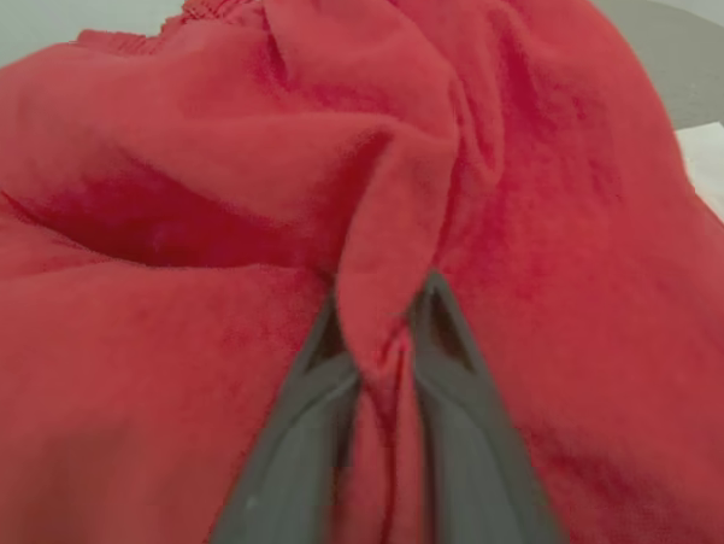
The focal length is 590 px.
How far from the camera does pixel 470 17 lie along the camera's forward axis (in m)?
0.120

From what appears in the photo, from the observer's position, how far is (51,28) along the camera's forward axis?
0.400 meters

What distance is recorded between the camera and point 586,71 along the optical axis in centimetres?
11.8

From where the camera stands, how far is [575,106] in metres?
0.118

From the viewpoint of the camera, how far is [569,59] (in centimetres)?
11.9

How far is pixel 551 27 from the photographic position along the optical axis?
4.88 inches

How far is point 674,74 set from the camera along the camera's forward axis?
0.412 m

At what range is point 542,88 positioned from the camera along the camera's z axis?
118 millimetres
